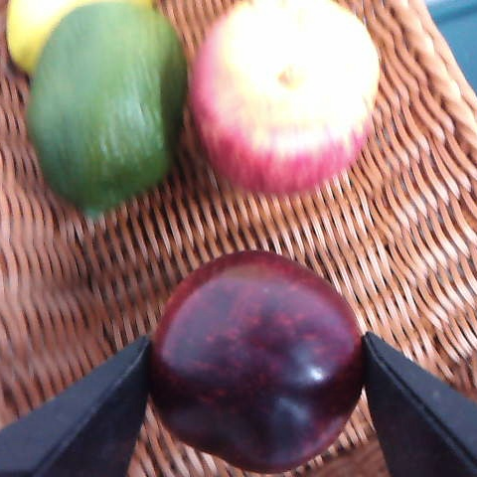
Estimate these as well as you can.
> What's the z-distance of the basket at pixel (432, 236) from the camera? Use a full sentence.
The distance between the lens and the basket at pixel (432, 236) is 18.7 cm.
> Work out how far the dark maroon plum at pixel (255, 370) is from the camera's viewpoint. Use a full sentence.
The depth at the dark maroon plum at pixel (255, 370) is 9.9 cm.
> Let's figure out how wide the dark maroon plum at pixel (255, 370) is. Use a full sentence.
The width across the dark maroon plum at pixel (255, 370) works out to 5.1 cm.
